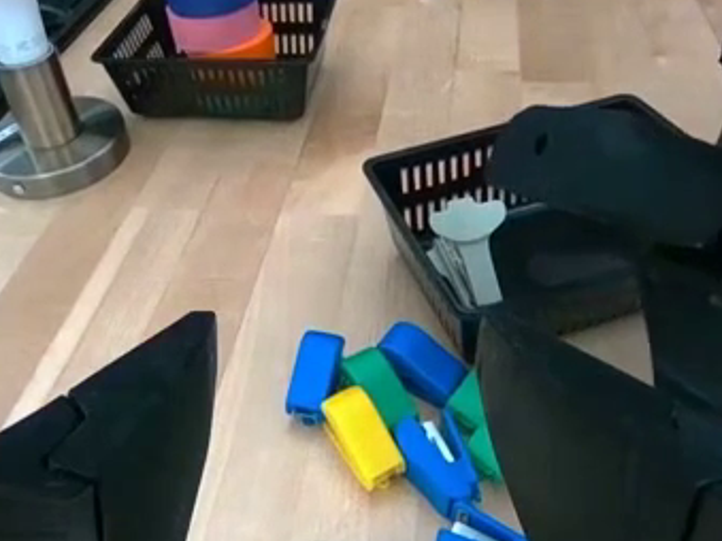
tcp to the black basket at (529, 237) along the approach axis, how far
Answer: 10.1in
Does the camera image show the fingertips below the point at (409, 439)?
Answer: No
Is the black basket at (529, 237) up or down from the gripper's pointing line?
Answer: Down
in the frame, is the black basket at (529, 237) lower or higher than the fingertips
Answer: Higher
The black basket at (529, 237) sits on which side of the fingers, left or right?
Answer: Right
